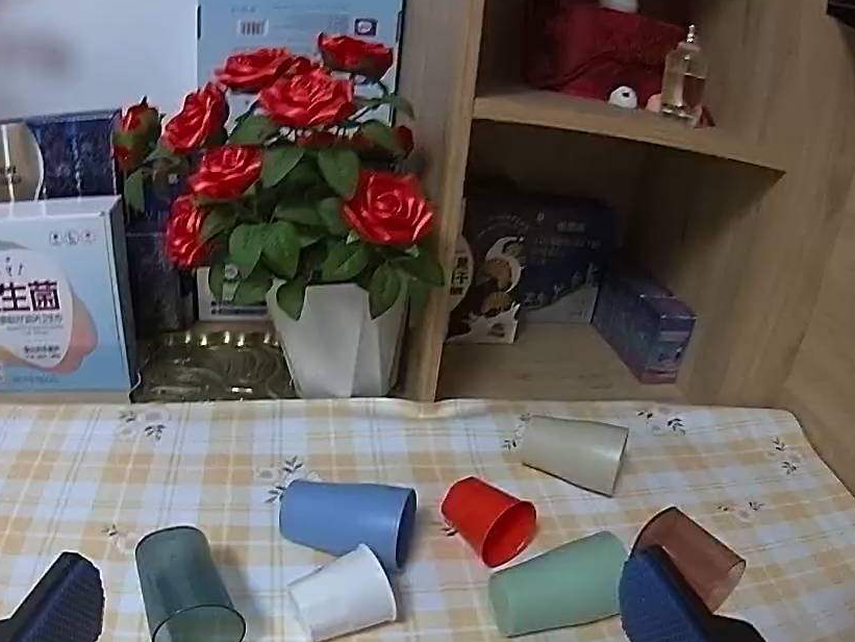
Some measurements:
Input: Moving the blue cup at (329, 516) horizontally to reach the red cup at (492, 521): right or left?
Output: Right.
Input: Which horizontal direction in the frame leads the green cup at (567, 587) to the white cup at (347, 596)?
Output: Left.
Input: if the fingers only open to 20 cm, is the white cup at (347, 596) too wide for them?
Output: No.
